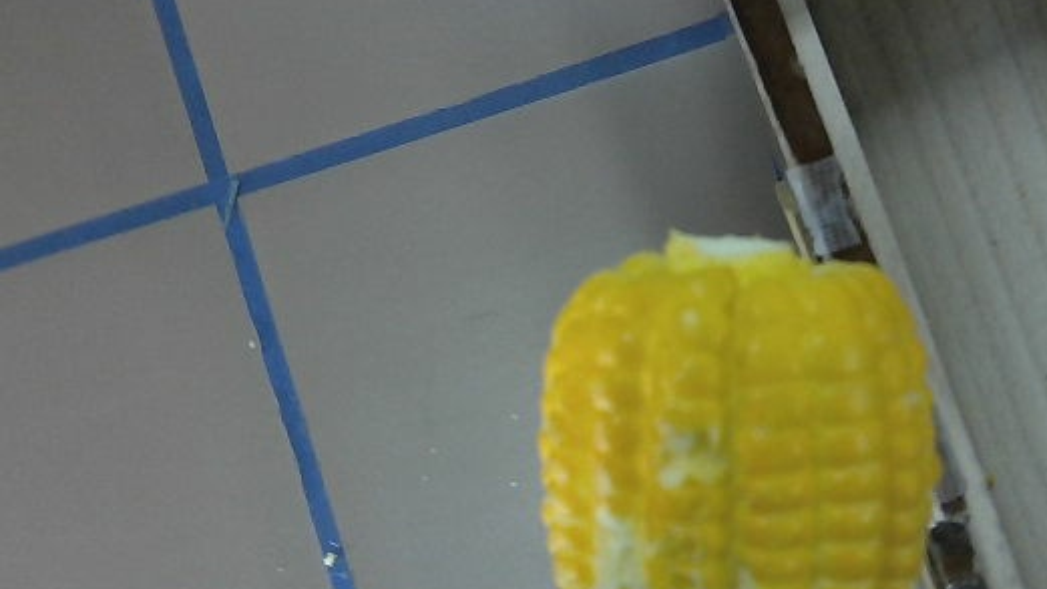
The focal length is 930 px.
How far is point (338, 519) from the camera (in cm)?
42.4
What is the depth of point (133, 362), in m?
0.43
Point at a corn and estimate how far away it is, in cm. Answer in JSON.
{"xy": [738, 459], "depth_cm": 10.4}
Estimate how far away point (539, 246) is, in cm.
40.6
